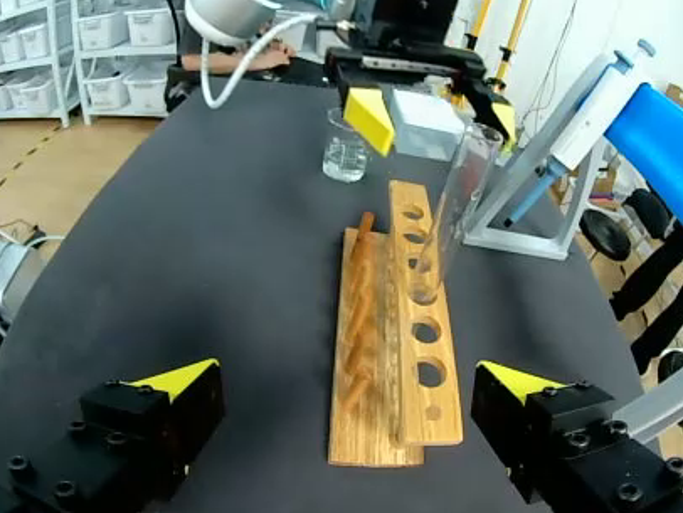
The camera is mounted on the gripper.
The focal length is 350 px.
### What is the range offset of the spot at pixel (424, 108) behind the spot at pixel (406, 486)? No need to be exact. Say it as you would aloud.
Thirty-three centimetres.

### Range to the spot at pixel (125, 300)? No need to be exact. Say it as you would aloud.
Twenty-nine centimetres.

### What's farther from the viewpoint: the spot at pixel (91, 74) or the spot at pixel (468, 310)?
The spot at pixel (91, 74).

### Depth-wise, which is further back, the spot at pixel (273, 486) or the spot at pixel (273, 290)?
The spot at pixel (273, 290).

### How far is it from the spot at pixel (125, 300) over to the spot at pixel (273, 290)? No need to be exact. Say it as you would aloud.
Fifteen centimetres.

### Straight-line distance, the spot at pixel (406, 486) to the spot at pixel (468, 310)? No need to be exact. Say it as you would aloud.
Nineteen centimetres.

